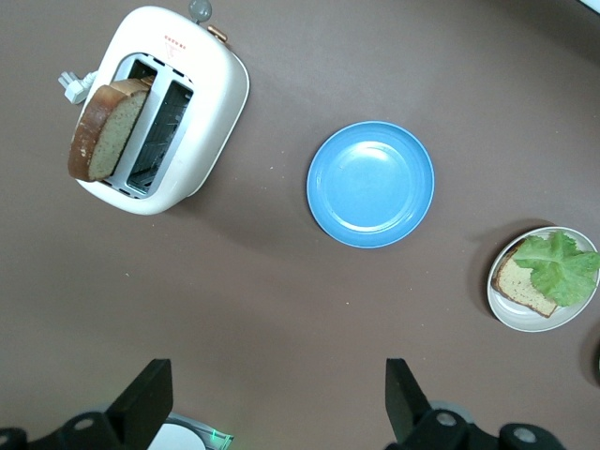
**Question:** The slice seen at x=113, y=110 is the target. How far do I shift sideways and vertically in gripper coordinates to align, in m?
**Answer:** In gripper coordinates, pointing the fingers straight at the slice seen at x=113, y=110 calls for a shift of 0.161 m left and 0.155 m up.

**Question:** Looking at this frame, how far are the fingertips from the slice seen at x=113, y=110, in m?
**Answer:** Distance from the claw tips to the slice seen at x=113, y=110 is estimated at 0.285 m.

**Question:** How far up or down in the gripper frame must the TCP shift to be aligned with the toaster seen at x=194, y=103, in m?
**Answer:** From the hand camera's perspective, the toaster is offset from the gripper centerline by 0.177 m up.

